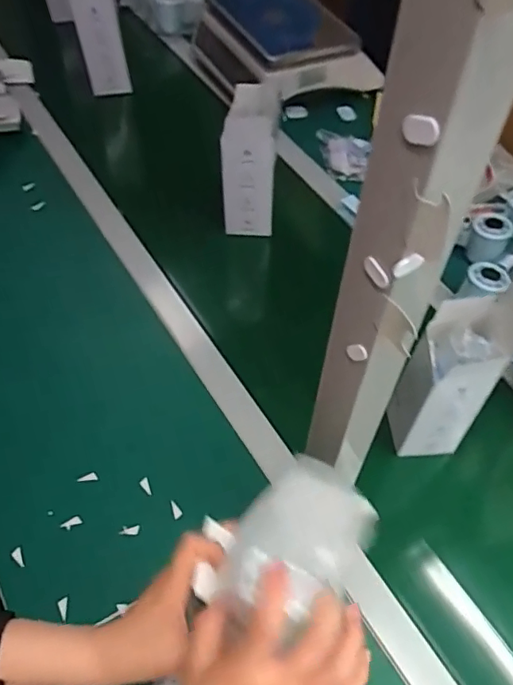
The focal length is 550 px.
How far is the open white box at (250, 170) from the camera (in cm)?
80.0
